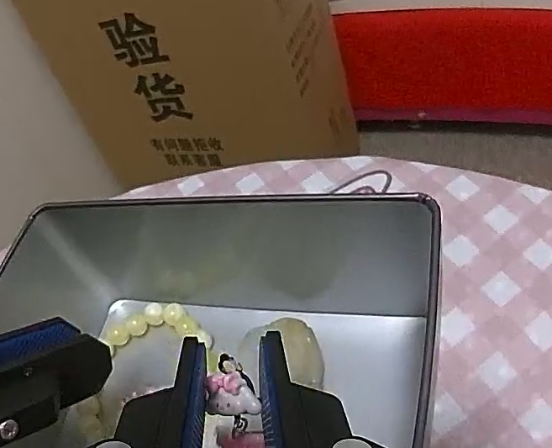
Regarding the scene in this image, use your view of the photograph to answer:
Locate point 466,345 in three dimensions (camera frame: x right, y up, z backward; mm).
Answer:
(70, -44, -178)

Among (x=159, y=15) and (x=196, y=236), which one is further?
(x=159, y=15)

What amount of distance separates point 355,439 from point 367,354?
0.346 feet

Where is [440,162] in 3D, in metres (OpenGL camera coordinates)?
(0.401, 0.148, -1.215)

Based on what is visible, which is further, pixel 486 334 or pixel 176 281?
pixel 176 281

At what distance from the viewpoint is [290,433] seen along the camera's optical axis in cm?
8.6

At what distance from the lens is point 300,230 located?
161 millimetres

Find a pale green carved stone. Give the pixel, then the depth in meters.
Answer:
(305, 345), 0.183 meters

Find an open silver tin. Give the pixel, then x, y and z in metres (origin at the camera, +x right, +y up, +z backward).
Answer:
(238, 235), at (-0.012, -0.004, -0.170)

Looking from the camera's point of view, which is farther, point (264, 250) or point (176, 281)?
point (176, 281)

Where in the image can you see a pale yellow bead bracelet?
(145, 324)

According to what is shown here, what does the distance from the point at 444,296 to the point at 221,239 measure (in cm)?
8.9

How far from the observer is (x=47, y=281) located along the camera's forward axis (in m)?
0.187

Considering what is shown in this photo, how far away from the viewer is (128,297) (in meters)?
0.222

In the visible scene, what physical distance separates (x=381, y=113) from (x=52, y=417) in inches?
47.28

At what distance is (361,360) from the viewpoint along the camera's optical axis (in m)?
0.184

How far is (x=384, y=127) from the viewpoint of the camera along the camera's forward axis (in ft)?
4.377

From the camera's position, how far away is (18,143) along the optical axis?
859 millimetres

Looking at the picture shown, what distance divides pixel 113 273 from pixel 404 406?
127mm

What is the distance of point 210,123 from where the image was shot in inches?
35.54

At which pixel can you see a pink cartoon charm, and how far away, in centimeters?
(233,396), 12.6 centimeters
